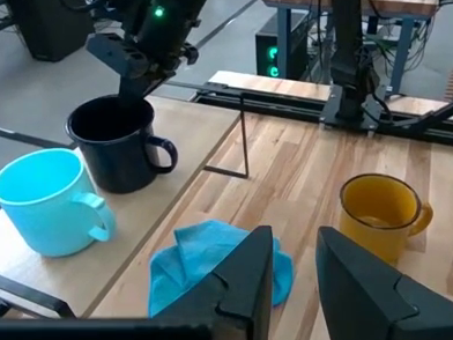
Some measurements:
Q1. If something struck the amber-yellow mug located at <385, 215> on its left as seen in the photo, would the amber-yellow mug located at <385, 215> move toward the edge or the middle of the frame?
A. the middle
B. the edge
A1. B

Q2. To spot the black mug located at <110, 128> near the end of an edge-to-edge sweep of the photo, should the sweep begin at the left or right edge?
A. right
B. left
A2. A

Q3. If you covered the half of the photo that does show the black mug located at <110, 128>, which half would stay visible, right or left?
A. left
B. right
A3. B

Q4. The arm nudges the amber-yellow mug located at <385, 215> directly toward the small teal mug located at <61, 216>. In which image direction does the amber-yellow mug located at <385, 215> move, right or left?
A. left
B. right
A4. A

